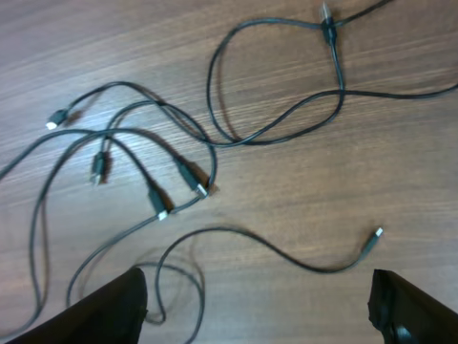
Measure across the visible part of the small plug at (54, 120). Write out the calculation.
Actual size ≈ 2.7 cm
Edges: (46, 127), (66, 111)
Size in the image = sqrt((66 - 46)^2 + (127 - 111)^2) = 26 px
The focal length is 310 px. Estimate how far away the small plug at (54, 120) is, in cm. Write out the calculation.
Distance = focal length * actual size / size in the image = 310 * 2.7 / 26 = 32.2 cm
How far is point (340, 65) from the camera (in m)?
0.27
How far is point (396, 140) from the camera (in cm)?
26.9
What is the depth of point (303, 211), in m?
0.29
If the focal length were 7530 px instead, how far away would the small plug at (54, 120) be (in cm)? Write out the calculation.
Distance = focal length * actual size / size in the image = 7530 * 2.7 / 26 = 782.0 cm
